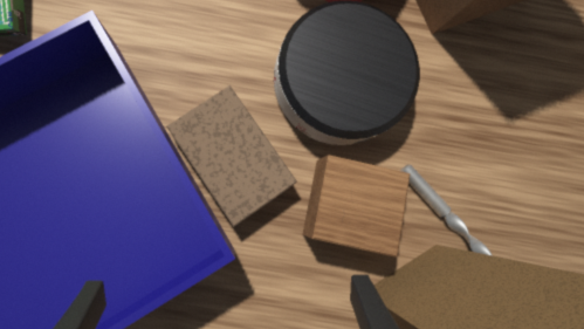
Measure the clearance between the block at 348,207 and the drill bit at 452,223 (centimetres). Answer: 0.6
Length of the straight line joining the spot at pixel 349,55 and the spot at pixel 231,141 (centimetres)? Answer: 8.5
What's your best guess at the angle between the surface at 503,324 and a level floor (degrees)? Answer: 90
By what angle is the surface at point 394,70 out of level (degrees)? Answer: 0
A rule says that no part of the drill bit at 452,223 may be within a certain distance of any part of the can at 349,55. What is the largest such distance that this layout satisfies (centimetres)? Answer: 2.7
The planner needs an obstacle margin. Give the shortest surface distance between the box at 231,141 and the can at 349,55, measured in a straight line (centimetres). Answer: 2.0
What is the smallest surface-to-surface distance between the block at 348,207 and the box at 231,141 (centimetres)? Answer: 1.2
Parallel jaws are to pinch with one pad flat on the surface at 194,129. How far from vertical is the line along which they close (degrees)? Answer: 0
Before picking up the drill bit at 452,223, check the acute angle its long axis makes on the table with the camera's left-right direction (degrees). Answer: 48
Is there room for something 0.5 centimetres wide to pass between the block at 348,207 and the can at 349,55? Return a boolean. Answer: True
